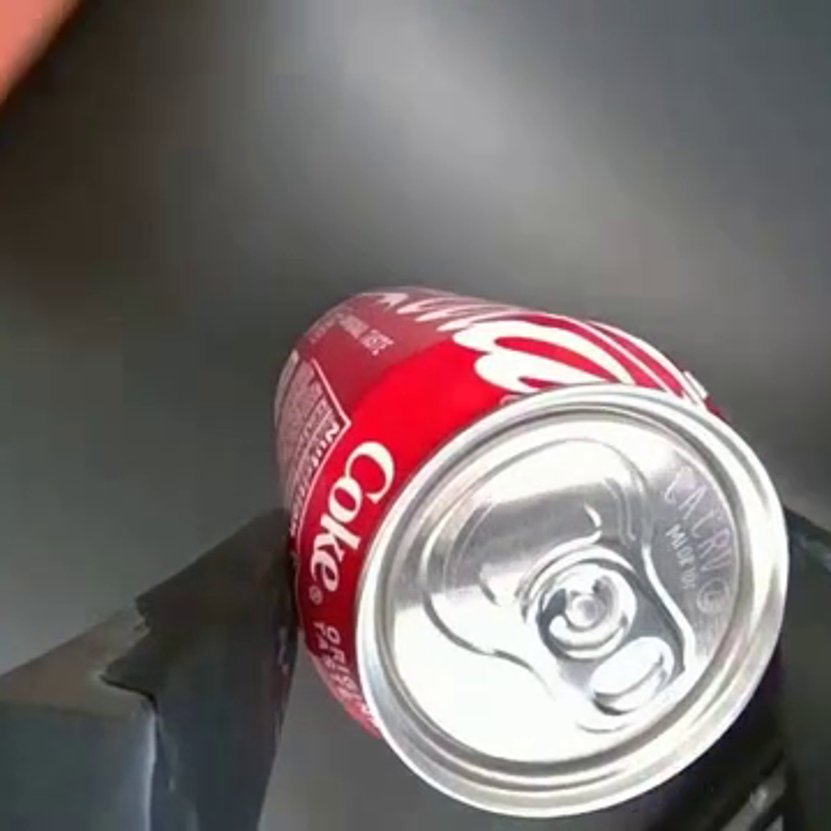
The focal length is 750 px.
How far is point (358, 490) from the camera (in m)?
0.08
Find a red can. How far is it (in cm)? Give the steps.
Position in the image: (421, 361)
Opposite edges: (298, 575), (779, 512)
Size in pixels = sqrt((779 - 298)^2 + (575 - 512)^2) = 485 px
Real size: about 5.7 cm
Depth = focal length * real size / size in pixels = 750 * 5.7 / 485 = 8.8 cm
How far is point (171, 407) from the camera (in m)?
0.23
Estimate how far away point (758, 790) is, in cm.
25.9
